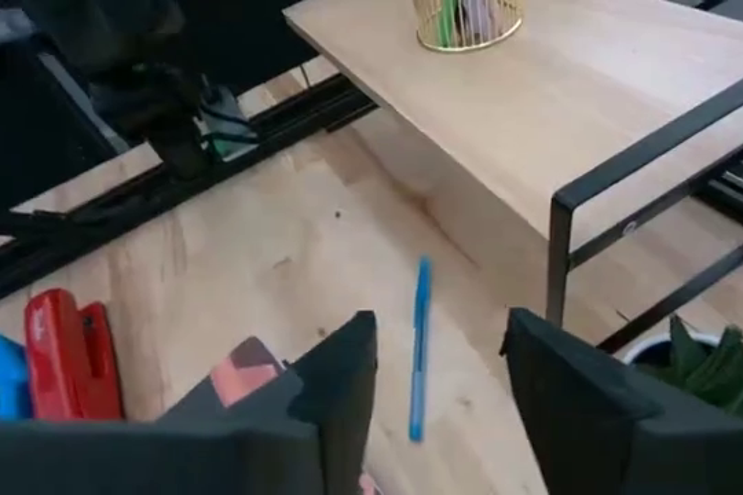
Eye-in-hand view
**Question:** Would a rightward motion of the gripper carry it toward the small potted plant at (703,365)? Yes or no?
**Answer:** Yes

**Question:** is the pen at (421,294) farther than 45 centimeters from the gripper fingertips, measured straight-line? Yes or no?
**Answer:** No

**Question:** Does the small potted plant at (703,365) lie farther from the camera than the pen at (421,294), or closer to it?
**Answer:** Closer

